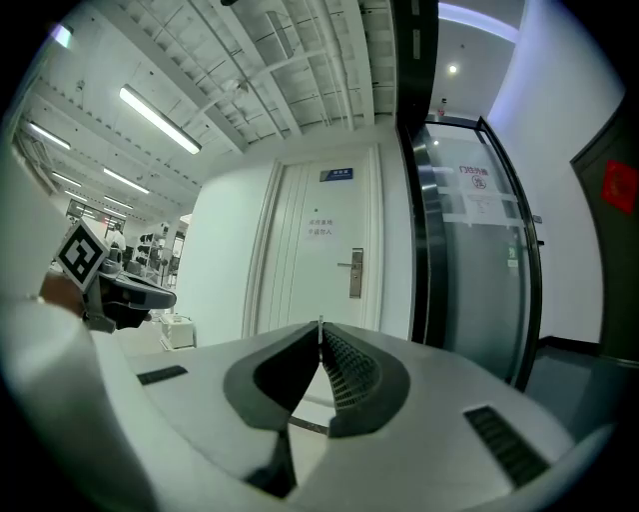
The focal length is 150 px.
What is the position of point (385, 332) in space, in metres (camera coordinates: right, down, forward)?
(0.404, 0.503, 0.843)

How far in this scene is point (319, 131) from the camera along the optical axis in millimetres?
1522

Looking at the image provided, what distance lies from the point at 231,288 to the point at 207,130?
2.20 meters

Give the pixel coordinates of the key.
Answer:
(319, 323)

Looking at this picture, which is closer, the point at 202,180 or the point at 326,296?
the point at 326,296

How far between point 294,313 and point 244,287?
1.610 ft

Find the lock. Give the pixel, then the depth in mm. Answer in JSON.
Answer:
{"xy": [356, 273], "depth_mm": 1012}

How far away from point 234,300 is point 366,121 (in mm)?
2276

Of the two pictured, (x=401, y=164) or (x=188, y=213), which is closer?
(x=401, y=164)

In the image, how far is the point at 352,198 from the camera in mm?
1183

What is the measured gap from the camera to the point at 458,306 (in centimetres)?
62.3

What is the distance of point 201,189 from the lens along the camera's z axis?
1.85 m

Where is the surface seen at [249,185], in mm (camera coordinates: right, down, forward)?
(-805, -743, 1510)

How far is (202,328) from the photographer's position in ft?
3.95

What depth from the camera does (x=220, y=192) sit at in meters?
1.65

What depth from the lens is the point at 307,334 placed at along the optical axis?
0.09m

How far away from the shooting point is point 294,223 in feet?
4.13

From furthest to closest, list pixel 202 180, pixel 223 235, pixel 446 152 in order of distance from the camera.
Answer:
1. pixel 202 180
2. pixel 223 235
3. pixel 446 152

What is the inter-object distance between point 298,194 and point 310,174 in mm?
248
